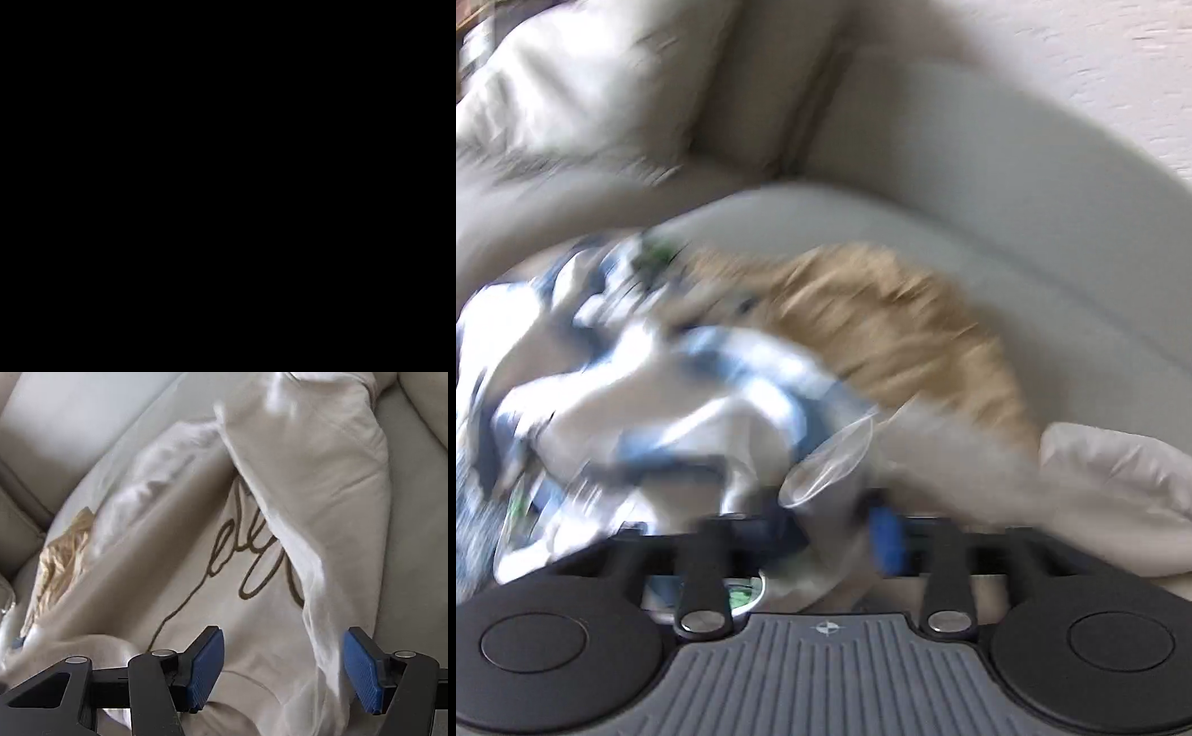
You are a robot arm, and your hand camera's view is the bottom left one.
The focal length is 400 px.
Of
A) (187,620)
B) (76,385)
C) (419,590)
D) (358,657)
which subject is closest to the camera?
(358,657)

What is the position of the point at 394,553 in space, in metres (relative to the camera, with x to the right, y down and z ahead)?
(0.080, 0.000, 0.173)

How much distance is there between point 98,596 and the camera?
11.83 inches

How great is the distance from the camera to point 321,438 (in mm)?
194

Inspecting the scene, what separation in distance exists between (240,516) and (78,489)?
60.6 cm

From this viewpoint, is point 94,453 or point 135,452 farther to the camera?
point 94,453

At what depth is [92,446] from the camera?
77.2cm

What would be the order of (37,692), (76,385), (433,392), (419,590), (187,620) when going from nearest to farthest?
(37,692), (419,590), (433,392), (187,620), (76,385)

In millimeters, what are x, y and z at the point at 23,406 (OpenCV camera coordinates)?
(-461, -323, 763)

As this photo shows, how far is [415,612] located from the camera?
152 mm

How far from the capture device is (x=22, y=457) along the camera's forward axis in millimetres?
860

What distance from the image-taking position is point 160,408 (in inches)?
22.41

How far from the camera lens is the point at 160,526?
0.987 feet

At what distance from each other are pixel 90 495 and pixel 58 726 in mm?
660

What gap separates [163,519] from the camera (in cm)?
30.1

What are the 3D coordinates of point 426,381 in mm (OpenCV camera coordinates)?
(119, -106, 201)

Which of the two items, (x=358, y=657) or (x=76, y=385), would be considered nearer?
(x=358, y=657)

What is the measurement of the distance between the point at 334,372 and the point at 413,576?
0.466 ft

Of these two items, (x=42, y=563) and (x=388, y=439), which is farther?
(x=42, y=563)

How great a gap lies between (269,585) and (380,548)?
0.07m

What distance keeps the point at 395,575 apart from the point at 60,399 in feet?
2.52

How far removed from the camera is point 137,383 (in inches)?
25.68

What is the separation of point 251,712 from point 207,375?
43.3 centimetres
